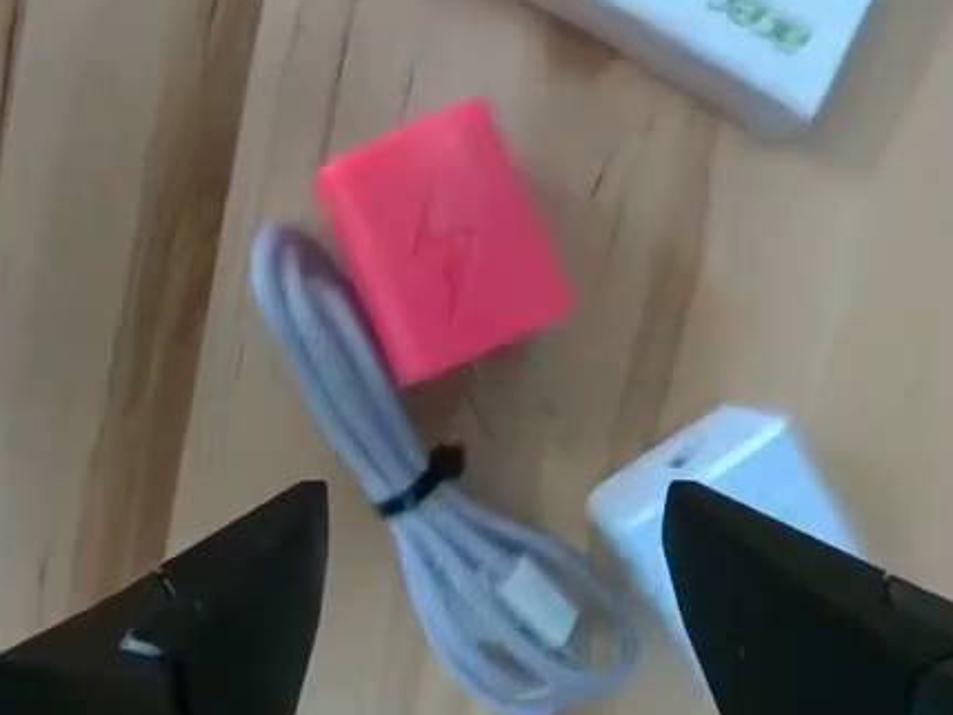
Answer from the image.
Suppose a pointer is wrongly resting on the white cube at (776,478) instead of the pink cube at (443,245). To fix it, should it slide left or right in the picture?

left

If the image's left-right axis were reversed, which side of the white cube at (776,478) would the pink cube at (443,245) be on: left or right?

right

